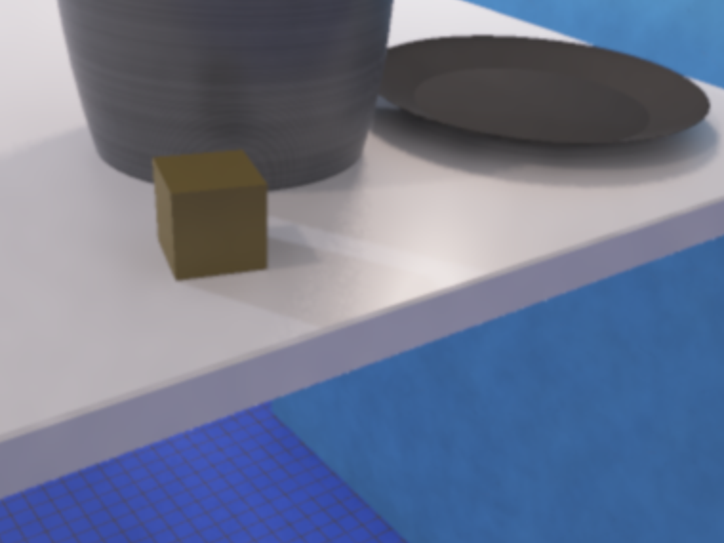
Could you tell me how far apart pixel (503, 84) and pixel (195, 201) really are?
~39 centimeters
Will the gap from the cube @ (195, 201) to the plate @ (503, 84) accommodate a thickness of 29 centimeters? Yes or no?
no
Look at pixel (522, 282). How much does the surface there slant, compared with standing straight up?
~0 deg
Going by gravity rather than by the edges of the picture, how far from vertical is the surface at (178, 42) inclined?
~4 deg
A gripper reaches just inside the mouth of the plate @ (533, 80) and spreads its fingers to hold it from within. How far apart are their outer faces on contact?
~25 centimeters
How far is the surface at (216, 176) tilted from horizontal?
~0 deg
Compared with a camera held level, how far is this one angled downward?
~28 deg
